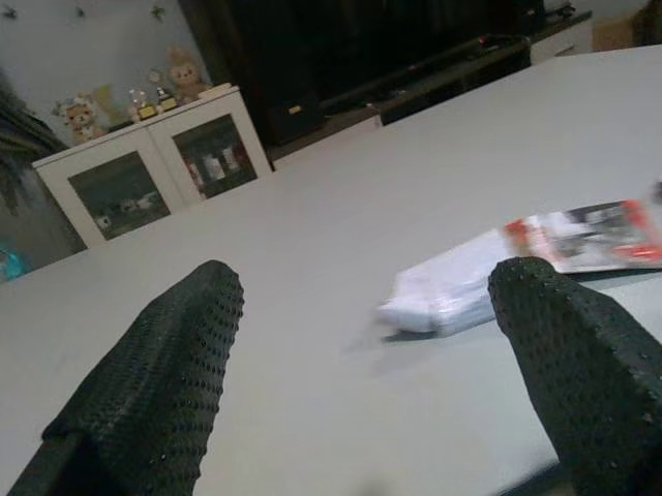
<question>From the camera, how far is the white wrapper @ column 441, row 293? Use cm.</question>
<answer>25.7</answer>
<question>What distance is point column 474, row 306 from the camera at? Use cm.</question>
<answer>24.7</answer>
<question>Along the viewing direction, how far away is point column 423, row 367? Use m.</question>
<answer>0.236</answer>
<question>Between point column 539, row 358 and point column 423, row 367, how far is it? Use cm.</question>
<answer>15.8</answer>
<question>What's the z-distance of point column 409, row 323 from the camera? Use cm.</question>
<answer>25.3</answer>
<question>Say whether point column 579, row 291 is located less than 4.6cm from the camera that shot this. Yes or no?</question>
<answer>No</answer>
